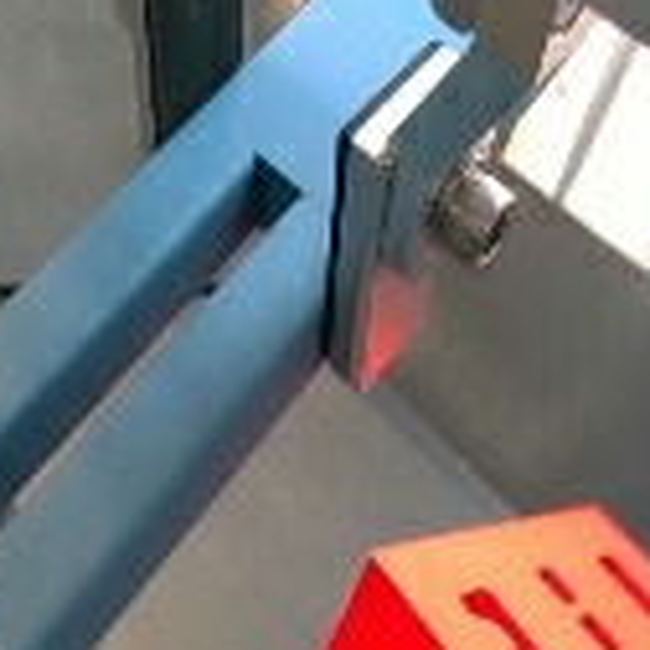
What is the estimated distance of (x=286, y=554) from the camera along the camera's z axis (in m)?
0.392

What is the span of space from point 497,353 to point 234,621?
30.9cm

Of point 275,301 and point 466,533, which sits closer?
point 275,301

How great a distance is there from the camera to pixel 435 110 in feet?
0.358

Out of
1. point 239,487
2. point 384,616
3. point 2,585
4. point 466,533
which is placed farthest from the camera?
point 239,487

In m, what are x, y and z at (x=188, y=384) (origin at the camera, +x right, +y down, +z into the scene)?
(-0.021, 0.007, 0.121)

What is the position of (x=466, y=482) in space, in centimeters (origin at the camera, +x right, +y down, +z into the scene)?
(9.7, 8.2, 56.5)

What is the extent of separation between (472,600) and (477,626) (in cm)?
2.3

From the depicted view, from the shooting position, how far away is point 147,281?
0.425 feet

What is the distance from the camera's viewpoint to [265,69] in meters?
0.151

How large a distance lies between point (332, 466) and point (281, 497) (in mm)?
62

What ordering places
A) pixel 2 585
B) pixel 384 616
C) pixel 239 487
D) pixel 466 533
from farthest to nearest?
pixel 239 487
pixel 466 533
pixel 384 616
pixel 2 585

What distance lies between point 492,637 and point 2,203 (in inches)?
11.83

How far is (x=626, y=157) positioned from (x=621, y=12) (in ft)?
1.944

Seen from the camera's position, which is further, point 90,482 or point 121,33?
point 121,33

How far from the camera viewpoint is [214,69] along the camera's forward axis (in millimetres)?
147

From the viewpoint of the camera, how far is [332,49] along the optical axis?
0.154m

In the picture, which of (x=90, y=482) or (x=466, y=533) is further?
(x=466, y=533)

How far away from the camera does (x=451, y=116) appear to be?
11.0 centimetres

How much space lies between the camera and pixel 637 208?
24.32 inches

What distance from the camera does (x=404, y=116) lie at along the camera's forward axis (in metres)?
0.108

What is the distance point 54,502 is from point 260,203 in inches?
2.21

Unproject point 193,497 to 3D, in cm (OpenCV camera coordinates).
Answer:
(-2.0, 1.9, 11.8)
